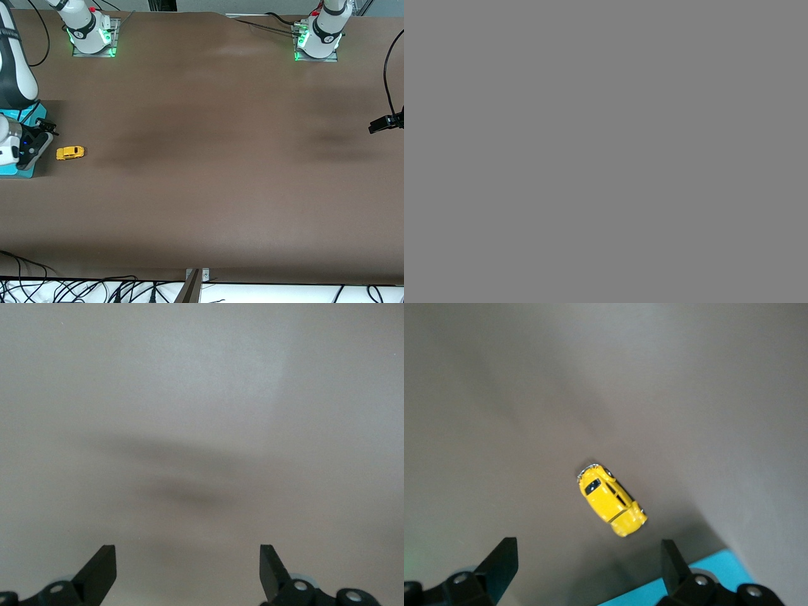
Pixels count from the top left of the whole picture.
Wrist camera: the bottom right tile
Can you tell if the car located at <612, 501> is closer to the camera than the spot at <517, 494>?
A: No
B: Yes
B: Yes
what is distance of the teal bin located at <729, 569> to the camera
A: 32.7 cm
B: 19.4 cm
C: 55.2 cm
A: 32.7 cm
If you measured straight from the car located at <612, 501> to the teal bin located at <729, 569> with a ruler, what would you get?
A: 38.0 cm
B: 13.1 cm
C: 26.6 cm
D: 18.6 cm
D: 18.6 cm
